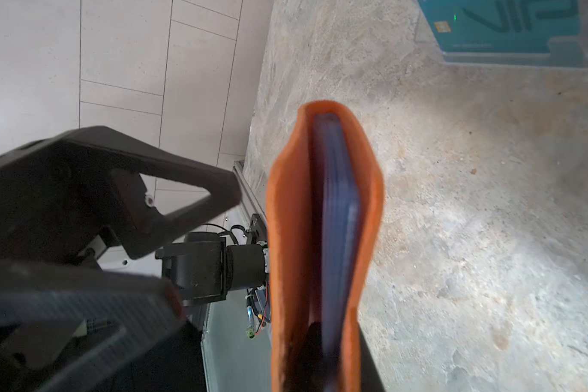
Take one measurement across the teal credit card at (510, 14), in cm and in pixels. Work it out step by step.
Real span ≈ 8.2 cm
Edges: (433, 32), (577, 0)
Span in the image = √((577 − 433)² + (32 − 0)²) = 148 px
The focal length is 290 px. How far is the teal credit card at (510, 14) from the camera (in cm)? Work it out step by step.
Distance from the camera = focal length × real span / span in the image = 290 × 8.2 / 148 = 16.1 cm
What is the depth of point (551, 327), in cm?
15.2
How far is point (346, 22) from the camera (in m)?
0.338
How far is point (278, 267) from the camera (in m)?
0.064
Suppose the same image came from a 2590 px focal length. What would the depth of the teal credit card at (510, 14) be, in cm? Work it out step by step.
Distance from the camera = focal length × real span / span in the image = 2590 × 8.2 / 148 = 143.5 cm
